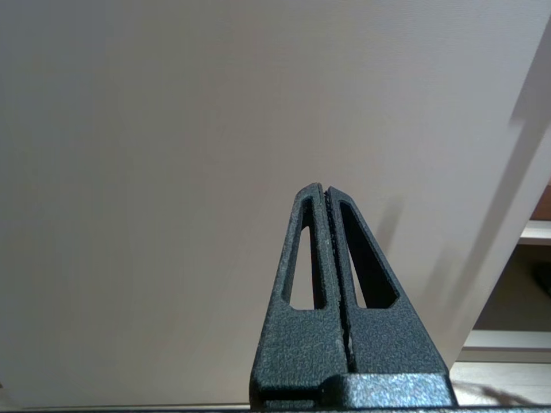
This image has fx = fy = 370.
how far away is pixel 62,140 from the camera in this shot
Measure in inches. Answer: It's 19.1in away.
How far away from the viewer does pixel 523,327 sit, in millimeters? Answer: Estimated at 955mm.
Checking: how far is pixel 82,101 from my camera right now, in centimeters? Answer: Roughly 45.8cm.
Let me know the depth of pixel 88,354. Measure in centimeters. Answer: I'd say 73.1cm.
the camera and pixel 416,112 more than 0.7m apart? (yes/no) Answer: no
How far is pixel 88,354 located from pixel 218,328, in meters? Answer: I'd say 0.269m.
